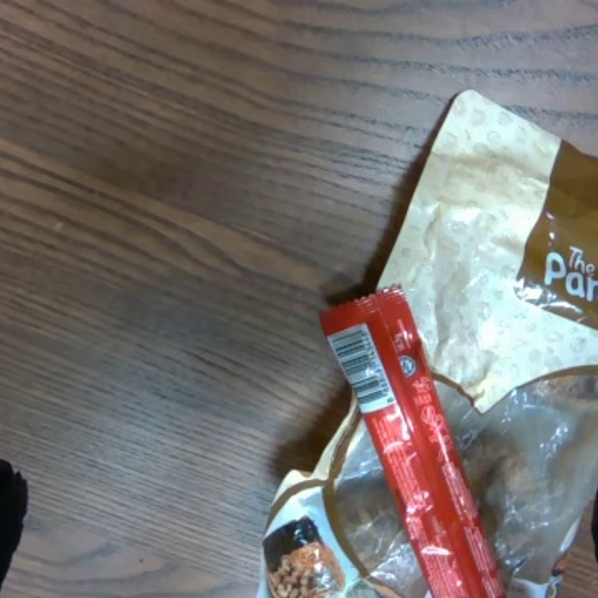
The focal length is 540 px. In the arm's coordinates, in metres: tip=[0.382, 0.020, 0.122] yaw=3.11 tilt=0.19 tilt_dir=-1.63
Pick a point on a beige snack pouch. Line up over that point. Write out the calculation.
Beige snack pouch: at (590, 289)
Where the gripper would land: (296, 302)
Gap right in the image ≈ 0.106 m
Gap up in the image ≈ 0.012 m
Image right, in the arm's axes = (cos(yaw), sin(yaw)) = (cos(3.11), sin(3.11)) = (-1.000, 0.032)
Image up, in the arm's axes = (-sin(yaw), cos(yaw)) = (-0.032, -1.000)
Move = gap right × image right + gap up × image up = 0.106 × (-1.000, 0.032) + 0.012 × (-0.032, -1.000) = (-0.106, -0.009) m
Target = tip + move = (0.382, 0.020) + (-0.106, -0.009) = (0.276, 0.011) m
Distance to move = √((-0.106)² + (-0.009)²) = 0.106 m
Already lined up (within 0.02 m)? 0.106 ≥ 0.02, so no
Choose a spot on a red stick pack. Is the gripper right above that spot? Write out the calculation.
Red stick pack: at (369, 326)
Where the gripper would land: (296, 302)
Gap right in the image ≈ 0.028 m
Gap up in the image ≈ -0.004 m
Image right, in the arm's axes = (cos(yaw), sin(yaw)) = (cos(3.11), sin(3.11)) = (-1.000, 0.032)
Image up, in the arm's axes = (-sin(yaw), cos(yaw)) = (-0.032, -1.000)
Move = gap right × image right + gap up × image up = 0.028 × (-1.000, 0.032) + (-0.004) × (-0.032, -1.000) = (-0.028, 0.005) m
Target = tip + move = (0.382, 0.020) + (-0.028, 0.005) = (0.354, 0.025) m
Distance to move = √((-0.028)² + 0.005²) = 0.028 m
Lined up (within 0.02 m)? 0.028 ≥ 0.02, so no
